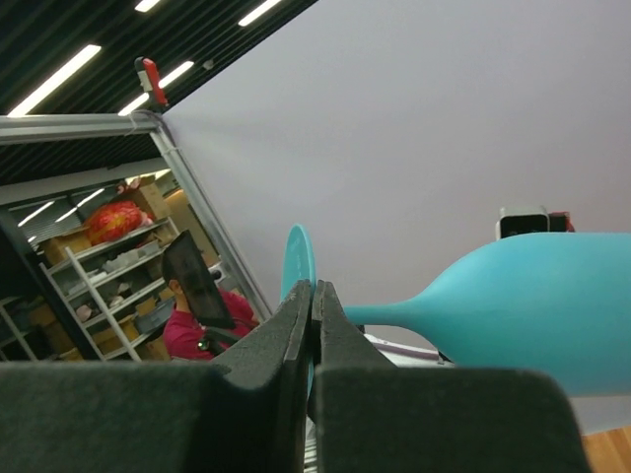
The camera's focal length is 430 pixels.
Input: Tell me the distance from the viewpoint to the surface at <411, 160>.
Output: 77.5 cm.
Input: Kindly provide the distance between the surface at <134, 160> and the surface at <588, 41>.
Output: 529.4 cm.
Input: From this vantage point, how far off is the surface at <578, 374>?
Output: 15.4 cm.
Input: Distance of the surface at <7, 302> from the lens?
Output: 421.9 cm.
